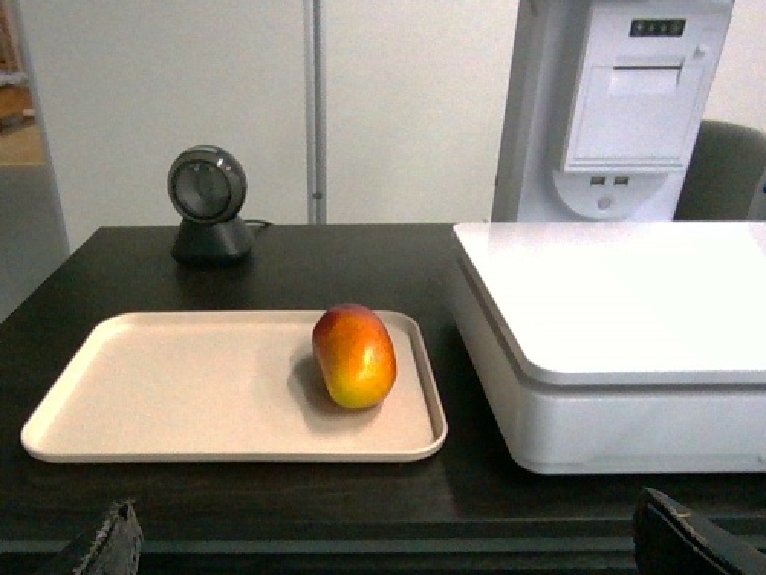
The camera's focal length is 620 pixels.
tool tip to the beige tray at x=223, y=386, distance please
414mm in a straight line.
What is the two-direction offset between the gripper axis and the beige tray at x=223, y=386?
Go 90mm left and 195mm down.
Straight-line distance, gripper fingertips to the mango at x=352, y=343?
That's about 359mm.
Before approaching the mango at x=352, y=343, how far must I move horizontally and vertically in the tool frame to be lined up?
It's 12mm right and 143mm down in the gripper's frame.
